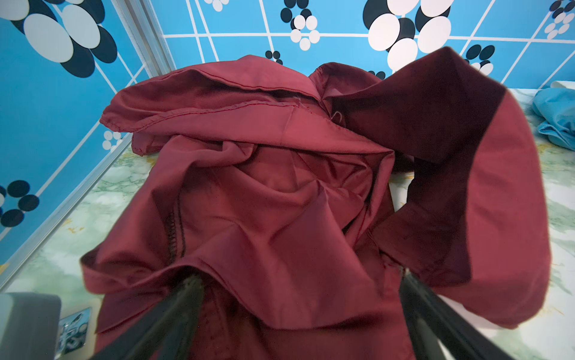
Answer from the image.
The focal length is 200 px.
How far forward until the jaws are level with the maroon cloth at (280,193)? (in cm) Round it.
The maroon cloth at (280,193) is 6 centimeters ahead.
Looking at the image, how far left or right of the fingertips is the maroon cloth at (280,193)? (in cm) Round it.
That's 1 centimeter left.
